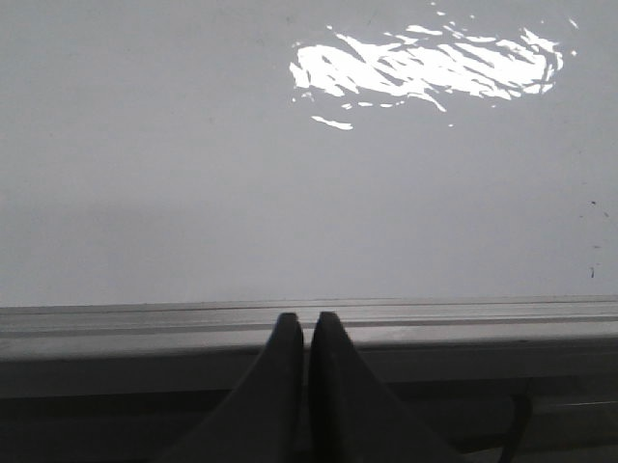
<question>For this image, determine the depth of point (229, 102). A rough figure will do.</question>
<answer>199 mm</answer>
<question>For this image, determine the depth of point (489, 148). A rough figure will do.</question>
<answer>210 mm</answer>
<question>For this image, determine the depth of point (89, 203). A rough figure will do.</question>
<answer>184 mm</answer>
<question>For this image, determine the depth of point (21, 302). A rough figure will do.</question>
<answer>177 mm</answer>
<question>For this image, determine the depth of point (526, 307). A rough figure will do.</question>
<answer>196 mm</answer>
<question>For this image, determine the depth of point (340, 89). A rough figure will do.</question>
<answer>208 mm</answer>
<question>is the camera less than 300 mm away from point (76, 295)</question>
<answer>yes</answer>
